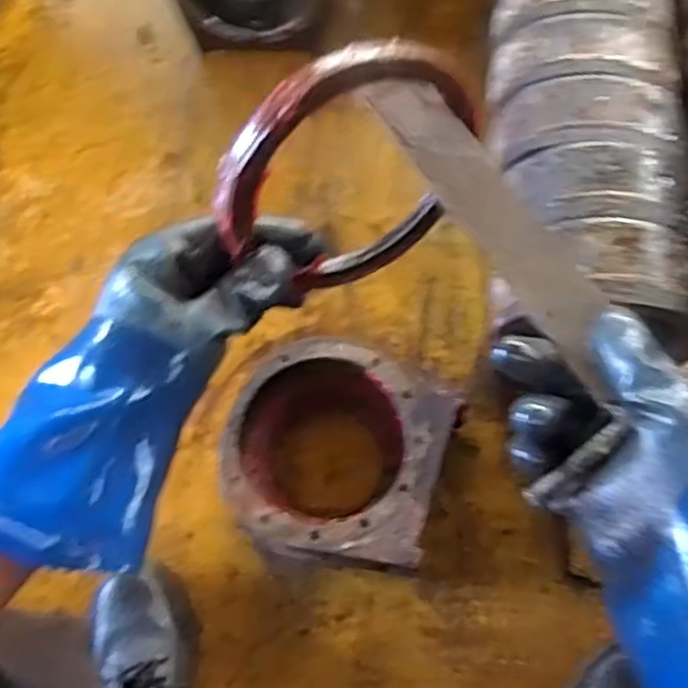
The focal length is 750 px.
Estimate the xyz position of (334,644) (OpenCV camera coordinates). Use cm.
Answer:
(-0.4, 30.7, 79.7)

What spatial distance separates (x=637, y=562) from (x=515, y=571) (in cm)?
52.8

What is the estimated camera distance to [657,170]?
2.442ft

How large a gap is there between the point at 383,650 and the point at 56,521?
0.522 metres

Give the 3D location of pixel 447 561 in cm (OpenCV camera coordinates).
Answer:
(11.9, 23.5, 82.6)

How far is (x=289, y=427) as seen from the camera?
0.891 metres

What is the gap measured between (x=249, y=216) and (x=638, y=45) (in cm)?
60.8

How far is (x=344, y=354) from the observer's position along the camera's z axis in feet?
2.673

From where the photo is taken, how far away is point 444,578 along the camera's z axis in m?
0.816

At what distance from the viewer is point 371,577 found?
0.821 m

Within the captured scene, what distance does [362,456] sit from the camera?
2.881 feet

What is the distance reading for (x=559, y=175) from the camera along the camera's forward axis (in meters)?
0.751

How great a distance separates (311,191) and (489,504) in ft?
1.516

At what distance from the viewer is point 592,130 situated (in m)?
0.762

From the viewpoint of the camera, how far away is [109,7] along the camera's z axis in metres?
1.137

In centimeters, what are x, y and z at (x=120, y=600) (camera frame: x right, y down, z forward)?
(-21.2, 24.8, 77.9)

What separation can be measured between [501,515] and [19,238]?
2.243ft
